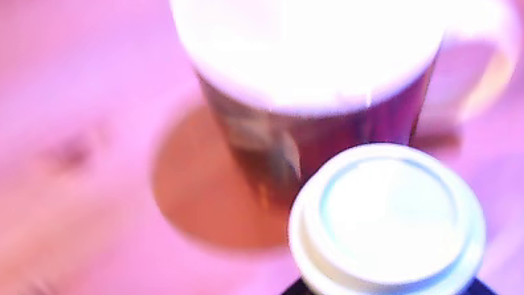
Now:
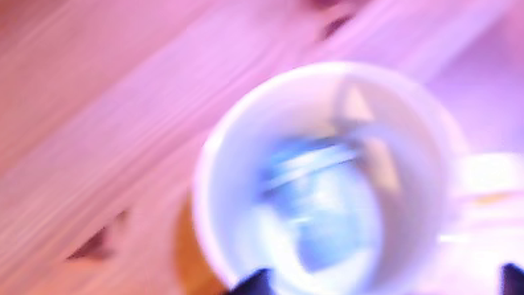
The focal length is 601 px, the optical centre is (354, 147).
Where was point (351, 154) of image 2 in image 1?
hidden
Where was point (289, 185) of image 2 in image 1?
hidden
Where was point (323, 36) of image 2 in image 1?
out of view
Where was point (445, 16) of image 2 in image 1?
out of view
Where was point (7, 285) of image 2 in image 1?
out of view
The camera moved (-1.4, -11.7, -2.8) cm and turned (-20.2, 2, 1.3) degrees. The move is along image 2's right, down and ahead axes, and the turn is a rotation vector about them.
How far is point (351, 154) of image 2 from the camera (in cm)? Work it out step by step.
Match in image 1: hidden, so can't triangulate
Estimated depth: about 22.9 cm
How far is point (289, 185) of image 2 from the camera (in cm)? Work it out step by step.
Match in image 1: hidden, so can't triangulate
Estimated depth: about 22.8 cm
